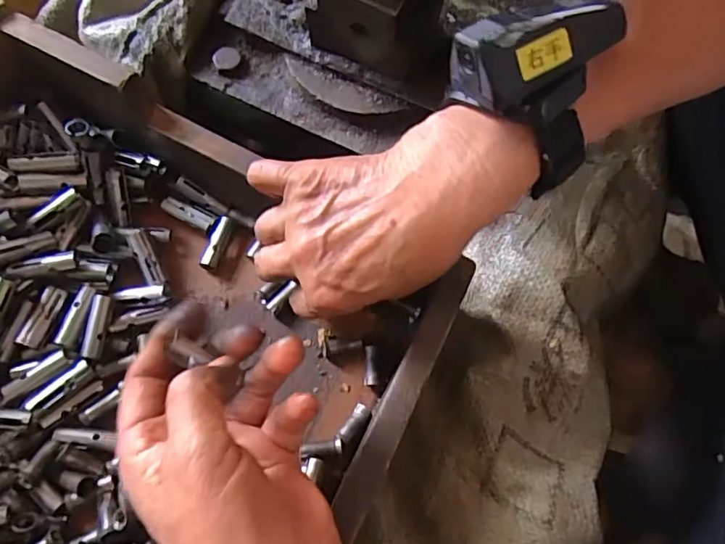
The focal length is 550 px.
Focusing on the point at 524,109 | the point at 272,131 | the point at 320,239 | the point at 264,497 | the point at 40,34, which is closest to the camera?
the point at 264,497

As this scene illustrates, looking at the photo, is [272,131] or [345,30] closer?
[345,30]

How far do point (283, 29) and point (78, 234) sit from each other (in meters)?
0.193

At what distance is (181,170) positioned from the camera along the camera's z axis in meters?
0.363

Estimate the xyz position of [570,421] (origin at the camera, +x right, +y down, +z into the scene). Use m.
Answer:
(0.132, 0.095, 0.349)

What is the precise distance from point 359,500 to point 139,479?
105mm

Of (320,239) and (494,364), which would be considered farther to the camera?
(494,364)

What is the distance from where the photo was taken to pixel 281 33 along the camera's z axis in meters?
0.376

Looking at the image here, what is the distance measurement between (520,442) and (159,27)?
0.359 metres

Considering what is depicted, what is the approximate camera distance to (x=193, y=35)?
378 mm

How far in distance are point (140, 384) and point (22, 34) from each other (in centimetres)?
23.0

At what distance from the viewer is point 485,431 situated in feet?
1.091

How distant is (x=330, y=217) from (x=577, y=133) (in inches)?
4.84

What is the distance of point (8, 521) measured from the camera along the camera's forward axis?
278 millimetres

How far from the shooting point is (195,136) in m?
0.337

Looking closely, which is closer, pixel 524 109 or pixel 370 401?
pixel 524 109

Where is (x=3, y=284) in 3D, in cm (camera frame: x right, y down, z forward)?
(-19.9, 0.7, 30.6)

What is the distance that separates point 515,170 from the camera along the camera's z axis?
25.2 centimetres

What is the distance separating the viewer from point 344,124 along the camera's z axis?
37.4cm

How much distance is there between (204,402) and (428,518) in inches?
6.82

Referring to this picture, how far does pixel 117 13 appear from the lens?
0.386 metres

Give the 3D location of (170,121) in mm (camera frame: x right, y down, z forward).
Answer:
(-119, -93, 339)

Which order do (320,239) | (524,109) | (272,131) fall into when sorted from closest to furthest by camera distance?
1. (524,109)
2. (320,239)
3. (272,131)
